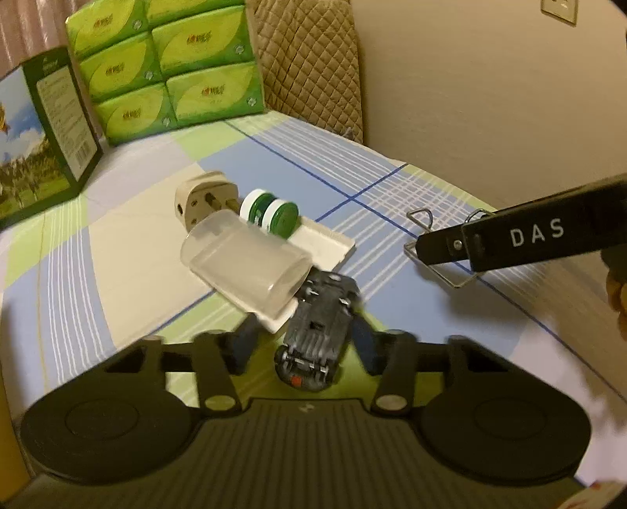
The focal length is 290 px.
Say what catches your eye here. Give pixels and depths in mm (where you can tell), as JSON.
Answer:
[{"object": "clear plastic cup", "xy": [245, 266]}, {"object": "rack", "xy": [441, 275], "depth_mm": 188}, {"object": "white tray", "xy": [325, 245], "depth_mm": 214}, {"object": "green-and-white spool", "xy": [270, 215], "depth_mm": 198}, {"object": "black toy car", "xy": [319, 331], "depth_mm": 151}, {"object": "beige plug adapter", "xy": [200, 198], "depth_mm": 205}]

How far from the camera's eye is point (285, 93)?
585 mm

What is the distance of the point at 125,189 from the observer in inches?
11.40

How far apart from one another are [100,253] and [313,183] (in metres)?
0.213

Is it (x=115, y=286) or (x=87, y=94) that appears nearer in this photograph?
(x=115, y=286)

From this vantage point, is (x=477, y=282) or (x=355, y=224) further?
(x=355, y=224)

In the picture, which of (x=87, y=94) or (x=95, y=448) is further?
(x=87, y=94)

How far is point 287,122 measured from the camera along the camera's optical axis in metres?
0.368

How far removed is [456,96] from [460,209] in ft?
1.791

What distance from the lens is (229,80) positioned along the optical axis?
0.342 m

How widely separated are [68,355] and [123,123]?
351 mm

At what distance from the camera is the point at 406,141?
789mm

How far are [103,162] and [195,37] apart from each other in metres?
0.226

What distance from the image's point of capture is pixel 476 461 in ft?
0.121

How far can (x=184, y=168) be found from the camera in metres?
0.306

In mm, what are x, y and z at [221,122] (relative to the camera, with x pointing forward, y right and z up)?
(385, -123, 182)

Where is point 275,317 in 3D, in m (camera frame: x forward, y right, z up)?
(0.176, -0.019, -0.042)

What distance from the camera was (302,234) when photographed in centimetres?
22.1
